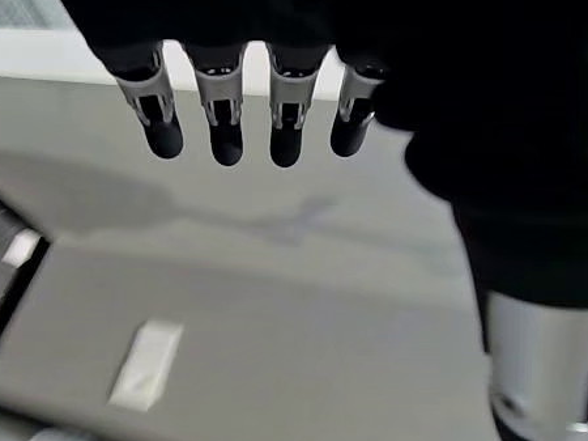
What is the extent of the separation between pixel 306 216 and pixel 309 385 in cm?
33.7

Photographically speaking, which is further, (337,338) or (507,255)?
(337,338)

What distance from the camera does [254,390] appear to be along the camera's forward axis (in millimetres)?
788

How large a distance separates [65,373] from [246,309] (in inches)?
16.36

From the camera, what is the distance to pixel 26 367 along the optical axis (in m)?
0.871

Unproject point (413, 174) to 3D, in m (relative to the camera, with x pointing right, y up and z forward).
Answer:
(0.023, 0.009, 0.080)

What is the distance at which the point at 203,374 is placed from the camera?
815 mm

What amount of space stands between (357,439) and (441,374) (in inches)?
7.92

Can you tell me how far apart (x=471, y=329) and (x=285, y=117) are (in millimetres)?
782

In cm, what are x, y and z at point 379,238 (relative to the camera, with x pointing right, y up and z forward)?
(15.3, -3.4, 73.9)

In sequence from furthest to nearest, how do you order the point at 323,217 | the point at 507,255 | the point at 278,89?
the point at 323,217, the point at 278,89, the point at 507,255

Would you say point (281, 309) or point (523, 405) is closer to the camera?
point (523, 405)

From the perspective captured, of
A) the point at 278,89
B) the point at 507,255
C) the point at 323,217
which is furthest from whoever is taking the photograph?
the point at 323,217

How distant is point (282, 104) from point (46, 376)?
3.145 feet

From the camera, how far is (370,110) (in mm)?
150

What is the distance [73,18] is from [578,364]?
11.8 centimetres

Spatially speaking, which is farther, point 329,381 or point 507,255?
point 329,381

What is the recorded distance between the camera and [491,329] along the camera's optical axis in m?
0.085

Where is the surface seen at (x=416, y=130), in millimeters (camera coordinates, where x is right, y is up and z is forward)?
(21, 16, 74)

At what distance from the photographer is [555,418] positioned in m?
0.085

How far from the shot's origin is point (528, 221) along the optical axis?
66mm

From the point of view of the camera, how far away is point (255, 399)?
77.9cm

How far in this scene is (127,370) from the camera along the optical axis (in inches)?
32.96
